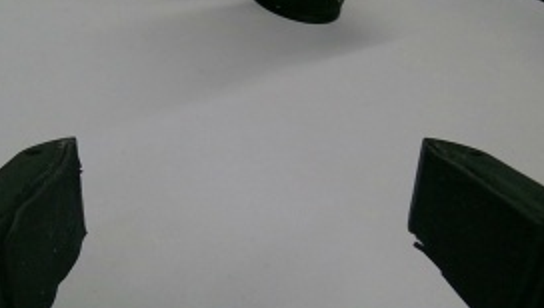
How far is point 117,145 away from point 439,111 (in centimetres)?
22.6

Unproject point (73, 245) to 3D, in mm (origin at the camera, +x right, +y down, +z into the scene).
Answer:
(-43, 20, 89)

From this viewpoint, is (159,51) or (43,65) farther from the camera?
(159,51)

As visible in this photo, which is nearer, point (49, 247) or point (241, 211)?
point (49, 247)

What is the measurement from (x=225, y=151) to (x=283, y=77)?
3.60 inches

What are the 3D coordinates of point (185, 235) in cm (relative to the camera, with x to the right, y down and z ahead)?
(-3.7, 3.4, 18.0)

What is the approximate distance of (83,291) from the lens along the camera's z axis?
0.486 ft

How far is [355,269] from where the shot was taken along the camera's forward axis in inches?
7.66

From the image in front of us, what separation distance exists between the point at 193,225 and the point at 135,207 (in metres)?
0.026

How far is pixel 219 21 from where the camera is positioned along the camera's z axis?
32.9cm

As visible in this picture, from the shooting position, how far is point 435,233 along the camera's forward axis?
0.325 ft

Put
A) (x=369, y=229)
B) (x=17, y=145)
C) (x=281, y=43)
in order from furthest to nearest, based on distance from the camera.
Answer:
1. (x=281, y=43)
2. (x=369, y=229)
3. (x=17, y=145)

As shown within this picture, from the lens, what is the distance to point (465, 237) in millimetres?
90

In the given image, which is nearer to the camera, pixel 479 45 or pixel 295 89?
pixel 295 89

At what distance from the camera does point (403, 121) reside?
0.299 m

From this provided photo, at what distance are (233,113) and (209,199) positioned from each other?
7.0 centimetres

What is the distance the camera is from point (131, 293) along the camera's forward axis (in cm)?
15.4

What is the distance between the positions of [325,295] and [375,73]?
204 mm

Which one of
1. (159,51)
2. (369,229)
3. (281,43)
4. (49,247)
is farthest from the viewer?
(281,43)

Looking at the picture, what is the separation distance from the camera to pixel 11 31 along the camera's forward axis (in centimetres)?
24.6

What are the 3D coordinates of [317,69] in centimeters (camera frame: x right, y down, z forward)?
(3.1, -6.1, 31.7)

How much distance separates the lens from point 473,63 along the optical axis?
403 mm

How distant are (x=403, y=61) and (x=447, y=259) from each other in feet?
0.969
